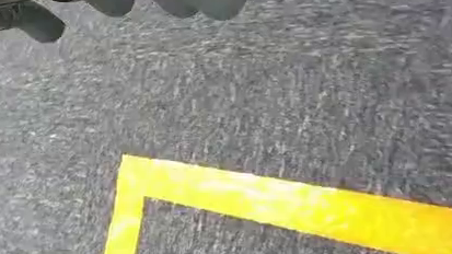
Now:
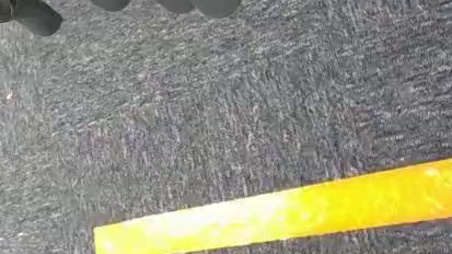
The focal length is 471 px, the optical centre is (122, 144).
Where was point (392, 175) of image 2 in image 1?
[437, 212]
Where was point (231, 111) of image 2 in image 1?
[296, 89]
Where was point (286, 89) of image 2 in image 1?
[362, 86]
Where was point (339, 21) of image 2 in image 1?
[451, 33]
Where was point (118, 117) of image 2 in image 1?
[181, 56]
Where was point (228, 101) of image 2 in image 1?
[297, 78]
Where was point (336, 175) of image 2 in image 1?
[378, 191]
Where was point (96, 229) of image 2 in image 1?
[125, 156]
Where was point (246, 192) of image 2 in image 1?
[281, 174]
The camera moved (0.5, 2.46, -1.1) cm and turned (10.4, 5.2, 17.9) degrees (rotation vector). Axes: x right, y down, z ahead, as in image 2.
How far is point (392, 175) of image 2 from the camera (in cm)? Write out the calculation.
In image 1: (437, 212)
Lens distortion: too large to triangulate
Depth by eye ≈ 46.8 cm
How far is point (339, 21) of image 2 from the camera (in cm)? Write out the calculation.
In image 1: (451, 33)
Lens distortion: too large to triangulate
Depth by eye ≈ 50.4 cm
